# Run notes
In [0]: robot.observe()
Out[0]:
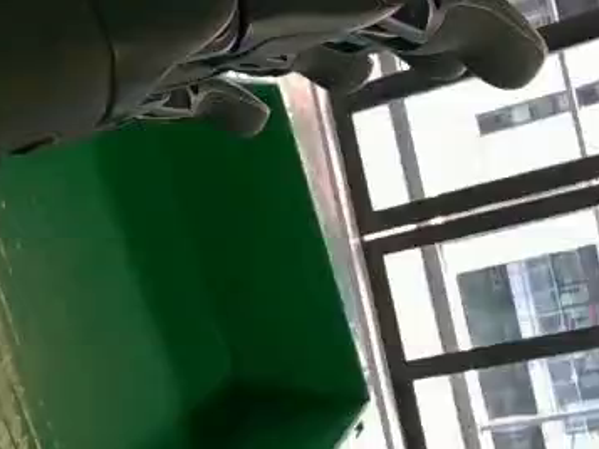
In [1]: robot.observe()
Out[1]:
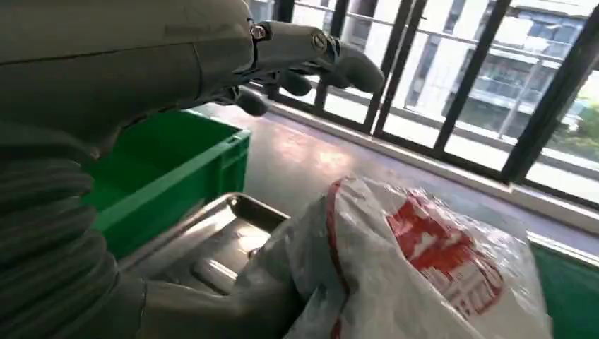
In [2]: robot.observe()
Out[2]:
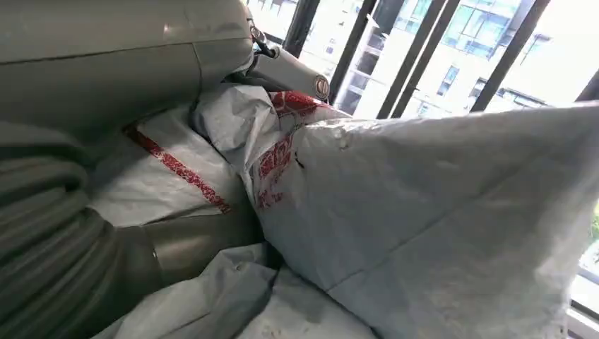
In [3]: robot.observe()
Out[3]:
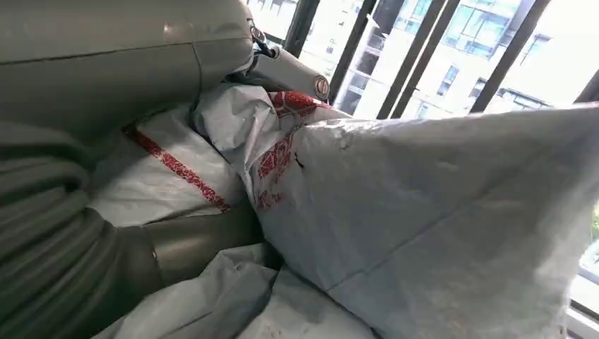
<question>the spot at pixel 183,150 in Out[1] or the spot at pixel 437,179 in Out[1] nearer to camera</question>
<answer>The spot at pixel 183,150 in Out[1]</answer>
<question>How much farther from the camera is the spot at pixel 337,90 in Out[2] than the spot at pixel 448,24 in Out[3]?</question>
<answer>0.50m</answer>
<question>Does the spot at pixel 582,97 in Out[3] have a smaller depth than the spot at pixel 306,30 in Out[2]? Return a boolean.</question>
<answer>True</answer>
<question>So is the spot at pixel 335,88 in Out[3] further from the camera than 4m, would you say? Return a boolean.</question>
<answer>False</answer>
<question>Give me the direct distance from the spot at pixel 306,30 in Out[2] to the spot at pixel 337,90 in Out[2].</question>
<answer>0.74m</answer>
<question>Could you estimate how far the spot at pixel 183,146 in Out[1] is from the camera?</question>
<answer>0.48m</answer>
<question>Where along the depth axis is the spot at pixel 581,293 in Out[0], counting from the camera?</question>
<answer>3.06m</answer>
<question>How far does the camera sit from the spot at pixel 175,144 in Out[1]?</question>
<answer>0.49m</answer>
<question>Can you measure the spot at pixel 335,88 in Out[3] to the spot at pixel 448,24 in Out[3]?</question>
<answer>1.16m</answer>
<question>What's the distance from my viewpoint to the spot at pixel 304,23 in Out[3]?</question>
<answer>3.18m</answer>
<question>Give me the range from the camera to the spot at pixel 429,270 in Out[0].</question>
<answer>3.29m</answer>
